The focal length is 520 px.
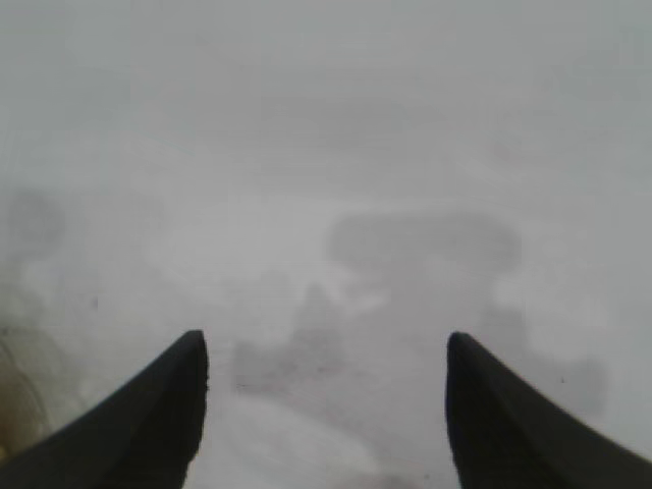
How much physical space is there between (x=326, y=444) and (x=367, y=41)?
218 mm

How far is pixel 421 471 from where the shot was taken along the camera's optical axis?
0.831 ft

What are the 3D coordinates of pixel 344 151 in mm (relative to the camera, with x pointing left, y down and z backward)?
(-9, -46, -288)

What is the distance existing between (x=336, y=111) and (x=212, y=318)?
134 millimetres

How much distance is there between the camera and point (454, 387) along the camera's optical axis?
4.46 inches

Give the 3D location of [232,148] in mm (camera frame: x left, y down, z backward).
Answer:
(56, -49, -302)

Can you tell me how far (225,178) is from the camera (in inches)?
11.80

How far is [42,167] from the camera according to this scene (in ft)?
1.065

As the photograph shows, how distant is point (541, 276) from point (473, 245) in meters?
0.035

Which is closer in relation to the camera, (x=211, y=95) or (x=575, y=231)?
(x=575, y=231)

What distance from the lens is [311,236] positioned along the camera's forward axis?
28.4cm

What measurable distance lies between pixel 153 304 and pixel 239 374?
0.213 feet

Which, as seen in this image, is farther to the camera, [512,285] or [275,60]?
[275,60]

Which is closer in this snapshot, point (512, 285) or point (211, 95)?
point (512, 285)

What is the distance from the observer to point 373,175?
0.927 feet

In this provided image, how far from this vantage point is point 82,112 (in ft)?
1.066

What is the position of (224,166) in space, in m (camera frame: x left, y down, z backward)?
(0.060, -0.039, -0.301)

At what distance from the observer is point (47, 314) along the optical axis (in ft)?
1.012

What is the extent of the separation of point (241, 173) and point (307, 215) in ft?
0.152

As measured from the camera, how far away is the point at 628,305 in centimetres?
24.7

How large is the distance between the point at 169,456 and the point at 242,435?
0.622ft
